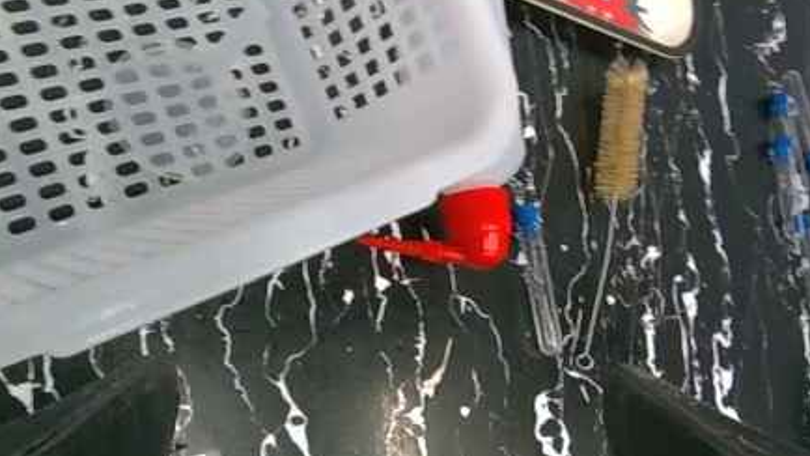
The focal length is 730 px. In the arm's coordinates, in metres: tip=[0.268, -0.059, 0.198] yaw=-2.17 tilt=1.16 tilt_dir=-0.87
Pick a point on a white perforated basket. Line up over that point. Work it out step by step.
White perforated basket: at (127, 68)
Where the gripper would land: (160, 406)
Error right in the image: about -0.028 m
Error up in the image: about 0.143 m
Image right, in the arm's axes = (cos(yaw), sin(yaw)) = (cos(-2.17), sin(-2.17)) = (-0.564, -0.826)
Image up, in the arm's axes = (-sin(yaw), cos(yaw)) = (0.826, -0.564)
Move = error right * image right + error up * image up = -0.028 * (-0.564, -0.826) + 0.143 * (0.826, -0.564) = (0.134, -0.058) m
Goal = tip + move = (0.268, -0.059) + (0.134, -0.058) = (0.402, -0.117) m
Length of the move = sqrt(0.134^2 + (-0.058)^2) = 0.146 m
Already lined up (within 0.02 m)? 0.146 >= 0.02, so no
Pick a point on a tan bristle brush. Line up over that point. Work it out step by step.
Tan bristle brush: at (626, 101)
Where the gripper would land: (160, 406)
Error right in the image: about 0.273 m
Error up in the image: about 0.202 m
Image right, in the arm's axes = (cos(yaw), sin(yaw)) = (cos(-2.17), sin(-2.17)) = (-0.564, -0.826)
Image up, in the arm's axes = (-sin(yaw), cos(yaw)) = (0.826, -0.564)
Move = error right * image right + error up * image up = 0.273 * (-0.564, -0.826) + 0.202 * (0.826, -0.564) = (0.013, -0.339) m
Goal = tip + move = (0.268, -0.059) + (0.013, -0.339) = (0.281, -0.398) m
Length of the move = sqrt(0.013^2 + (-0.339)^2) = 0.339 m
Already lined up (within 0.02 m)? 0.339 >= 0.02, so no
